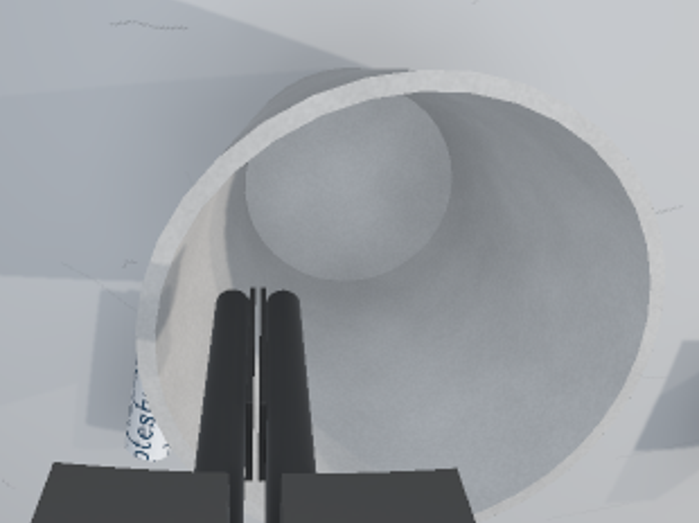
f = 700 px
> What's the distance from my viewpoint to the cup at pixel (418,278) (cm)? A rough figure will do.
19 cm
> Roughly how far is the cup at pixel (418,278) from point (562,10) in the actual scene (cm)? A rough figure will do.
8 cm
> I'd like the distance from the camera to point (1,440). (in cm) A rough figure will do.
21 cm
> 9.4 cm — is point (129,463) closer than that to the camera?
no
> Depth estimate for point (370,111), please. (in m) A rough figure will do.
0.18 m
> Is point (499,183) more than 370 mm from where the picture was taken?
no
